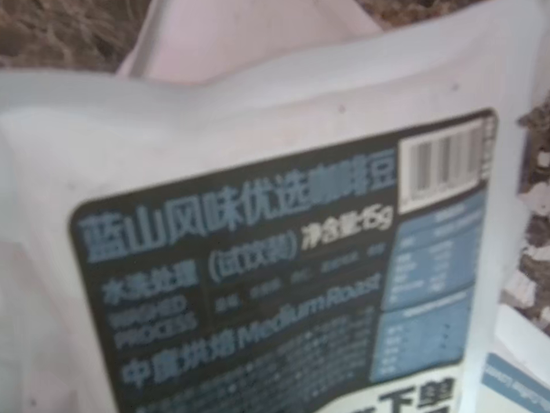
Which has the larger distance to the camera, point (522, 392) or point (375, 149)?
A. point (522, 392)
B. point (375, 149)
A
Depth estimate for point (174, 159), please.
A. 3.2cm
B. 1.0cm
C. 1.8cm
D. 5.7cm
D
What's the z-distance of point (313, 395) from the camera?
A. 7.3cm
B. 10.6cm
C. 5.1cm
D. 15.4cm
A
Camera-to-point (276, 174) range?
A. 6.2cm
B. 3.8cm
A
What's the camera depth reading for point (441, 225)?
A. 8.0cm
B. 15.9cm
A
